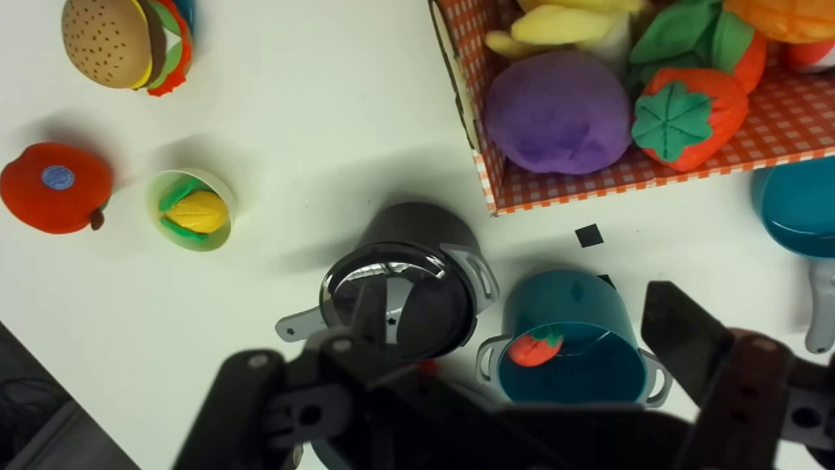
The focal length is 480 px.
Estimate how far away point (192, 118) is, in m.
0.410
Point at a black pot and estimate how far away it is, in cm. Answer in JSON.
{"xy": [421, 226], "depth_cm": 36.4}
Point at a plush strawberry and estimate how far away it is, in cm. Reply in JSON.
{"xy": [691, 120], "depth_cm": 23.9}
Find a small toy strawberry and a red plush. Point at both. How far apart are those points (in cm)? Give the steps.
Small toy strawberry: at (535, 350), depth ≈ 41.0 cm
Red plush: at (55, 195), depth ≈ 40.1 cm
Difference across the image ≈ 42.4 cm
Depth difference = 41.0 − 40.1 = 0.9 cm
Total distance = √(difference across the image² + depth difference²) = √(42.4² + 0.9²) = 42.4 cm
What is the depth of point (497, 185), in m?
0.299
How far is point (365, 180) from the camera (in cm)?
41.3
